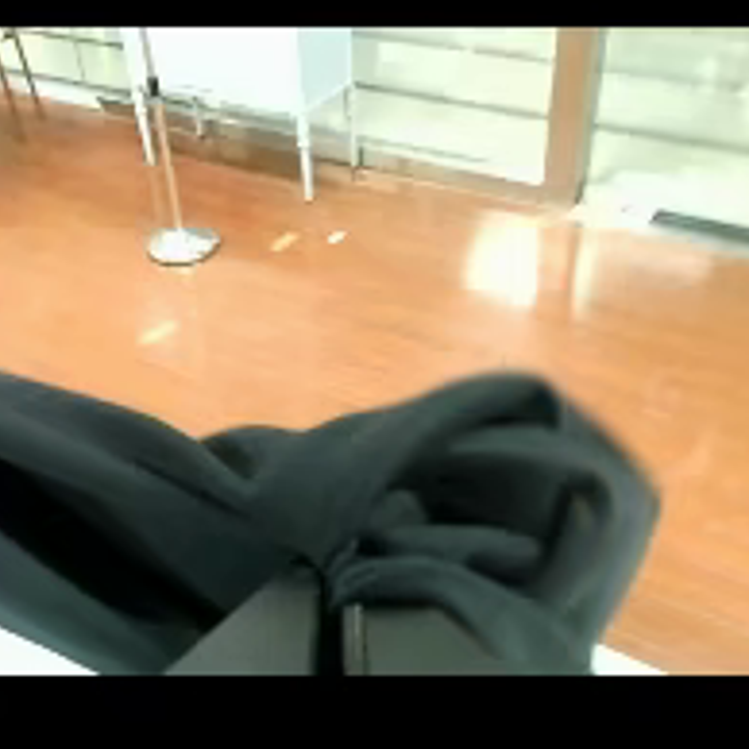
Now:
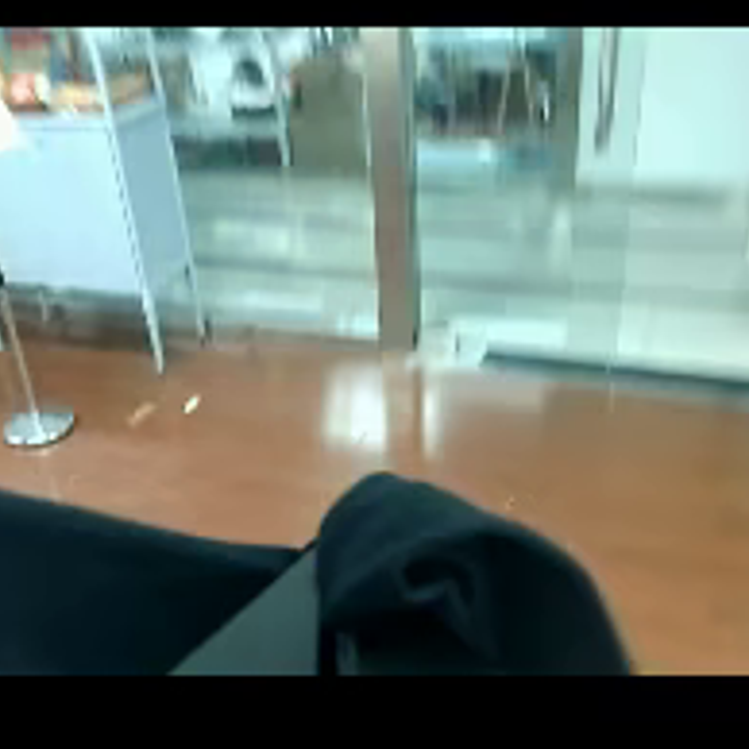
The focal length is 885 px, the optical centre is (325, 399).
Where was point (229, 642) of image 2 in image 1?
on the gripper
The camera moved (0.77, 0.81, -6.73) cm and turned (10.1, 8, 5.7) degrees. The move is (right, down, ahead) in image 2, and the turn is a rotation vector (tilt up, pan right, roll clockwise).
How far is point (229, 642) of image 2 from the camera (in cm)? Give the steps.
Match in image 1: it moves with the camera, so can't triangulate
Depth by eye ≈ 14.1 cm
